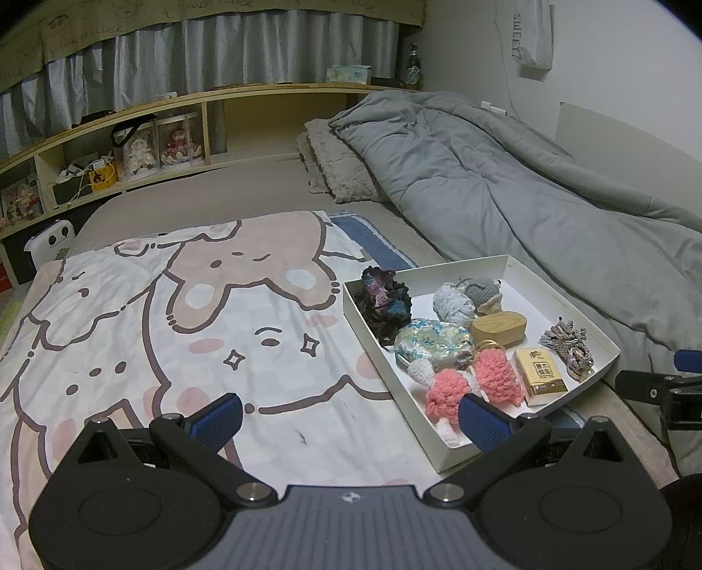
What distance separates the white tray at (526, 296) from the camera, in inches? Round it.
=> About 20 in from the camera.
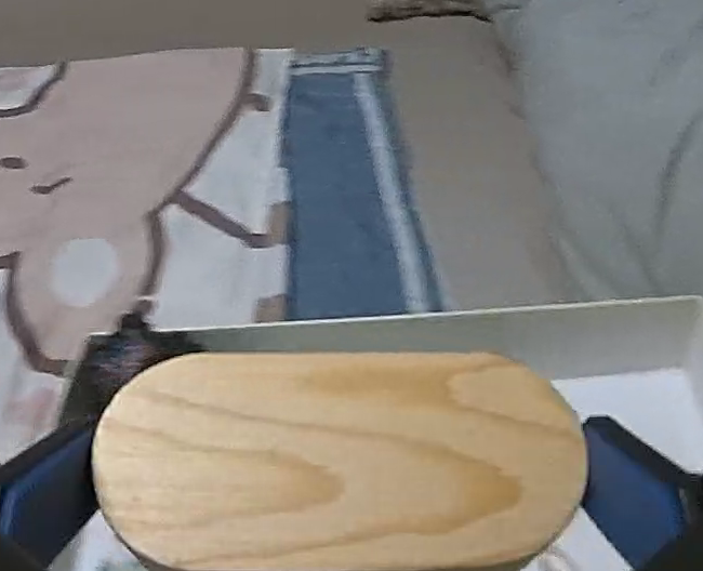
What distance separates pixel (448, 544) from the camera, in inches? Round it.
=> About 5 in from the camera.
